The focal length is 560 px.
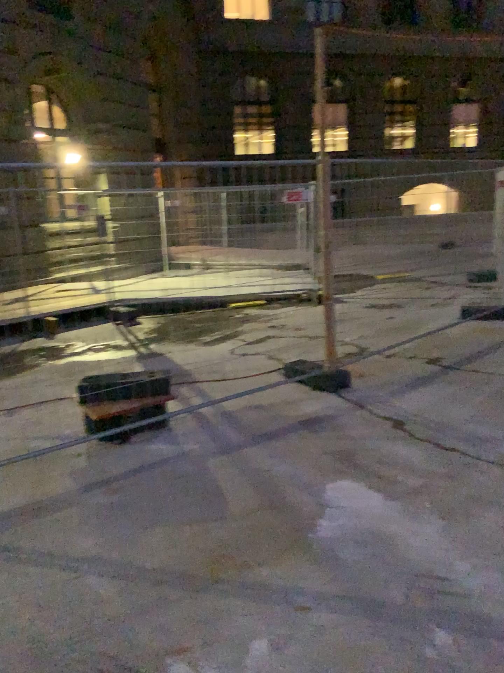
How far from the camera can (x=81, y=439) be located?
4078mm

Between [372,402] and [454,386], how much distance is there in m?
0.79

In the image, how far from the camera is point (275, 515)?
298 centimetres

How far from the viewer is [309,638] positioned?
6.90 ft

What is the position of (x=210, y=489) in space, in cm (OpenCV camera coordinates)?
(-24, 94, 329)

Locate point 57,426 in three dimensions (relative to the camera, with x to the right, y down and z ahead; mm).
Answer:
(-1487, 744, 4293)

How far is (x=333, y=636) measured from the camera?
82.9 inches

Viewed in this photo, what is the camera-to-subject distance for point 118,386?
13.9 feet

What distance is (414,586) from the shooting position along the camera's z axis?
92.5 inches

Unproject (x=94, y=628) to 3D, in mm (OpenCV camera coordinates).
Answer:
(-622, 1188, 2217)

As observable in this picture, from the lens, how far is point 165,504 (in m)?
3.14

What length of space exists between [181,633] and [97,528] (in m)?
0.95

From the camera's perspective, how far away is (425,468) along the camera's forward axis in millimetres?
3389

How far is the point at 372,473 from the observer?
3373 mm

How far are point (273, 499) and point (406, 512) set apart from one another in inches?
28.6

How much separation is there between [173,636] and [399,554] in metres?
1.08

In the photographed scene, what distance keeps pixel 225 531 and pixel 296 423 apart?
1468 mm
